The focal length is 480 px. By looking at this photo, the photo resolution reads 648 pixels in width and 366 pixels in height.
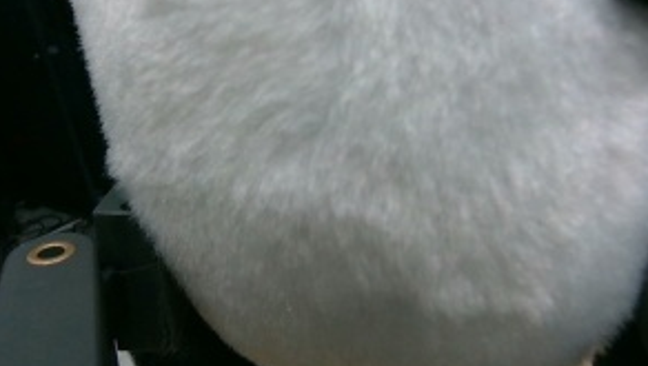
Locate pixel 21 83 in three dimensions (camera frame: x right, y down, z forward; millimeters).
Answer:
(-965, -318, 1491)

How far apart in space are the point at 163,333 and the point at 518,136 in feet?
0.207

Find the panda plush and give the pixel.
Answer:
(369, 171)

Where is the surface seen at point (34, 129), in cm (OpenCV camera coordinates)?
(-98.2, -18.1, 159.0)

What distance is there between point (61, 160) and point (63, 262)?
178.8 cm

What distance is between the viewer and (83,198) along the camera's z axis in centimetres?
167.8

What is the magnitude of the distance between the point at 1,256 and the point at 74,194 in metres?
0.310

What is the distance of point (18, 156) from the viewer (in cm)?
168.8

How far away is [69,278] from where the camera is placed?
0.071m

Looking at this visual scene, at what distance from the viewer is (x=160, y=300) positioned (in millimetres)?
79

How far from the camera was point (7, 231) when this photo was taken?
5.387 feet

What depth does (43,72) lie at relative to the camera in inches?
56.84

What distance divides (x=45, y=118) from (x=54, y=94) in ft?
0.376

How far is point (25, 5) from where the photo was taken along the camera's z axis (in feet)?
4.387

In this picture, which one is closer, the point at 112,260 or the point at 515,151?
the point at 515,151

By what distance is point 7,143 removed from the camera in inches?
65.60
